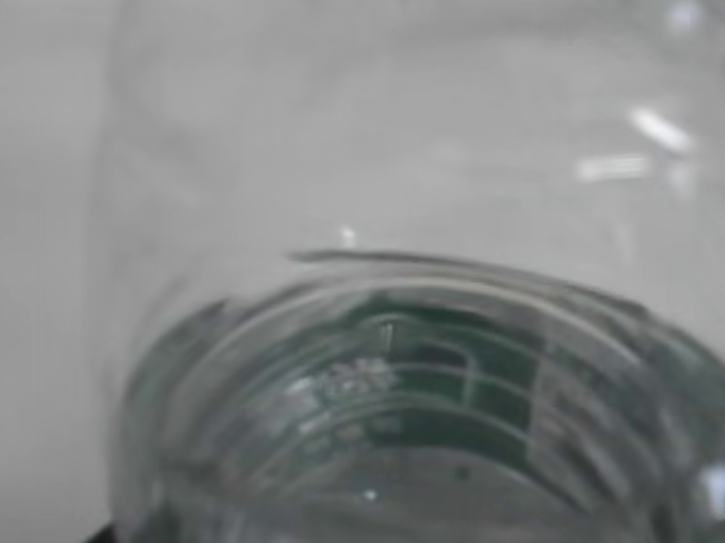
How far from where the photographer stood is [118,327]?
8.78 inches

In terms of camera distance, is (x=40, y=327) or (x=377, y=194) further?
(x=377, y=194)

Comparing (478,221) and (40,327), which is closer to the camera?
(40,327)

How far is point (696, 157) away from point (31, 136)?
29.6 cm

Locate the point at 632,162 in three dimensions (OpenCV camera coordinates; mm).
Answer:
(119, -48, 327)

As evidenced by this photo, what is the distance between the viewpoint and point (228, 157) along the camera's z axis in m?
0.32

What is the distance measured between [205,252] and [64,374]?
72 millimetres

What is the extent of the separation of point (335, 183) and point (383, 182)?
0.067 feet

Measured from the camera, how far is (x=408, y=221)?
0.938 feet

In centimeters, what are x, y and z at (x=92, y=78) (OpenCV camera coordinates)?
(-14.4, -10.3, 41.0)

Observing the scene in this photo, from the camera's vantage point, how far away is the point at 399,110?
364 millimetres

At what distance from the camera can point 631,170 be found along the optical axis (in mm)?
322

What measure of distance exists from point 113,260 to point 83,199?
49mm

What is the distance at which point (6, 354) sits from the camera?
20.6 centimetres

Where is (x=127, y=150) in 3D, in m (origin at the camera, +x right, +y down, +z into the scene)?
(-0.100, -0.052, 0.326)

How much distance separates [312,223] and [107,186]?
0.08m

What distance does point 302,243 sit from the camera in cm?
26.9

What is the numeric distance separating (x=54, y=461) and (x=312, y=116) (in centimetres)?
22.2

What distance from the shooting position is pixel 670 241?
27.2 centimetres

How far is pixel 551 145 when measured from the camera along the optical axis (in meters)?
0.34
